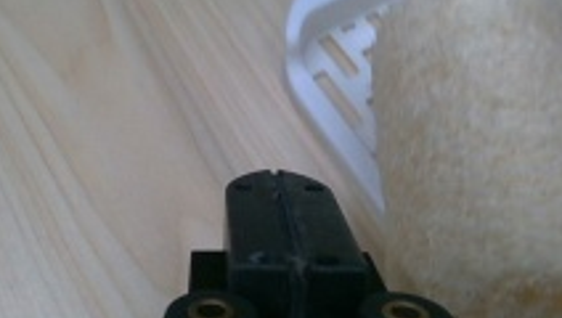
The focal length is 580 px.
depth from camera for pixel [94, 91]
0.180m
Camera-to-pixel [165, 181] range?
0.167m
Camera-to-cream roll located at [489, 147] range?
0.119m
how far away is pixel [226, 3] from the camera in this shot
0.197m
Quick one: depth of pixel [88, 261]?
0.155m
